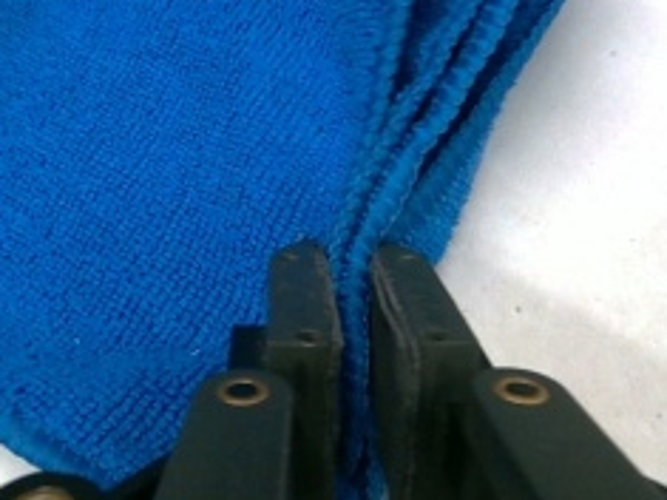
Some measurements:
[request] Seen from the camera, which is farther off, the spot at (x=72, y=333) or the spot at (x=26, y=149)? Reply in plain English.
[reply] The spot at (x=26, y=149).
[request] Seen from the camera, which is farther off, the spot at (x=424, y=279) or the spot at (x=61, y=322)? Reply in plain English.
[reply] The spot at (x=61, y=322).
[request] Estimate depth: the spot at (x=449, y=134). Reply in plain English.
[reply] Around 10.5 cm.
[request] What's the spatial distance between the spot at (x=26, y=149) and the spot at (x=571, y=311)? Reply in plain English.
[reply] approx 12.0 cm
